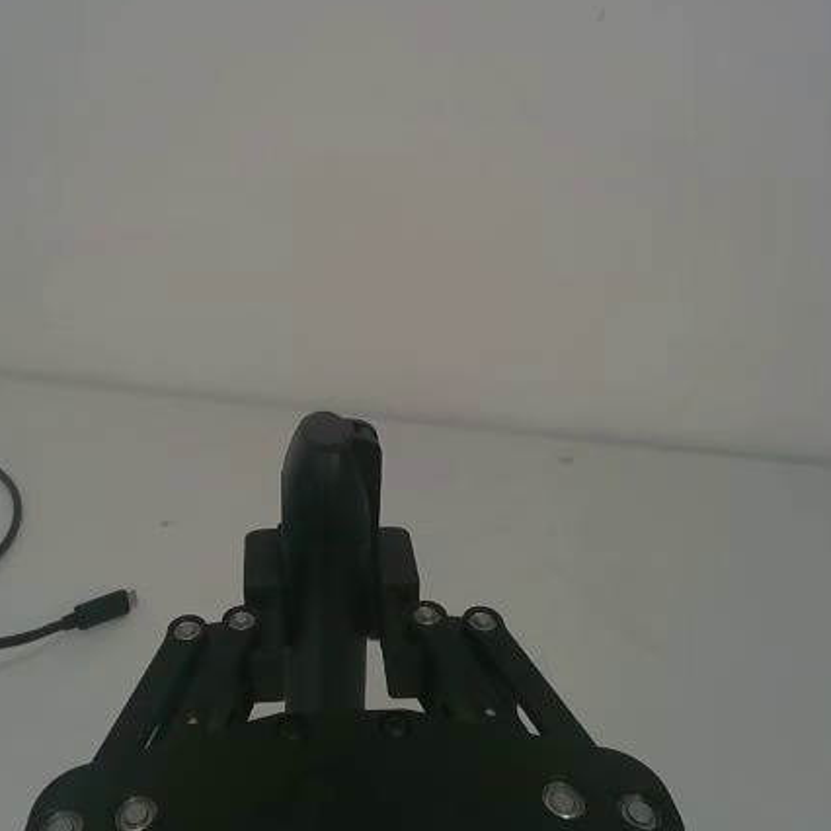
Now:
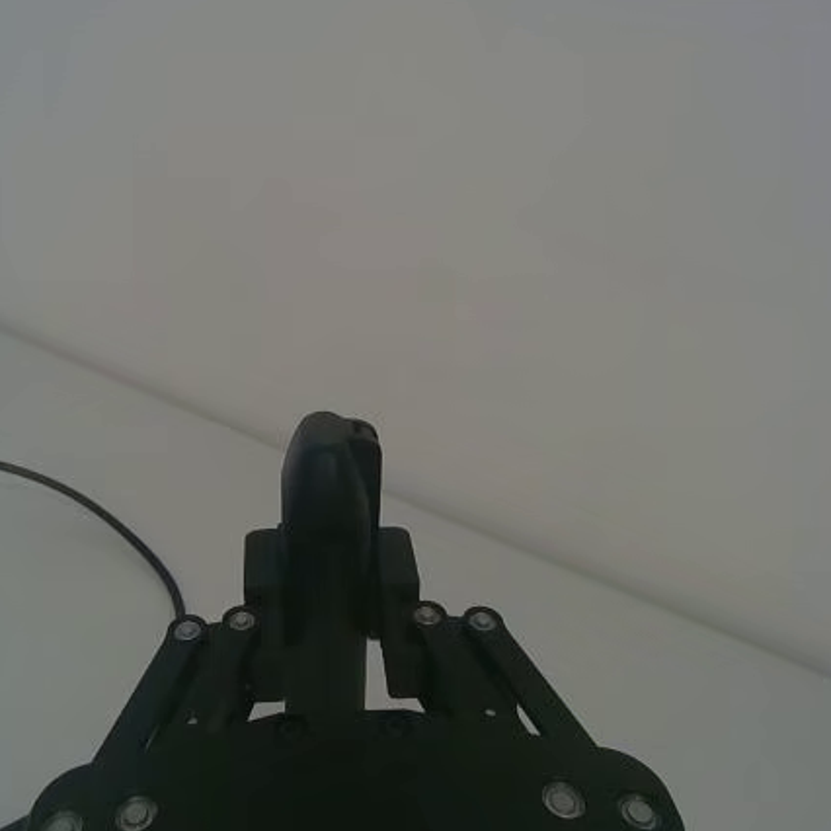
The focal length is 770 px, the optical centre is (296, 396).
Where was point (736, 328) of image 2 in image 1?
[340, 220]
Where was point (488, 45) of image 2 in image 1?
[146, 58]
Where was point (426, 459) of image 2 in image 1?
[173, 360]
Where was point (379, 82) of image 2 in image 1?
[76, 91]
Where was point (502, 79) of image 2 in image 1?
[160, 79]
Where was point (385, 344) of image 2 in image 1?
[124, 281]
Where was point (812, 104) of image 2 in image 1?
[341, 76]
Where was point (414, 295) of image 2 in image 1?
[137, 240]
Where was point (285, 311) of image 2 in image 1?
[43, 273]
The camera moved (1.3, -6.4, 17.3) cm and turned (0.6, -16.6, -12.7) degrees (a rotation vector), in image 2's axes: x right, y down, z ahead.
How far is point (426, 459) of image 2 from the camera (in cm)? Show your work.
In image 1: (173, 360)
Lens distortion: small
With the camera's turn undone = (173, 360) rotated by (-0.6, 16.6, 12.7) degrees = (406, 367)
Disparity in y = 367 − 459 = -92 px
Pixels from centre = 367 − 396 = -29 px
Depth = (focal length × move down − pixels from centre × move ahead) / disparity = (770 × (-6.4) − (-29) × 17.3) / (-92) = (-4928 − (-501.7)) / (-92) = -4426.3 / (-92) = 48.1 cm
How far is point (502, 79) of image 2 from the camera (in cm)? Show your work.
In image 1: (160, 79)
Lens distortion: small
With the camera's turn undone = (160, 79) rotated by (-0.6, 16.6, 12.7) degrees = (455, 90)
Disparity in x = 455 − 502 = -47 px
Pixels from centre = 455 − 296 = 159 px
Depth = (focal length × move right − pixels from centre × move ahead) / disparity = (770 × 1.3 − 159 × 17.3) / (-47) = (1001 − 2750.7) / (-47) = -1749.7 / (-47) = 37.2 cm
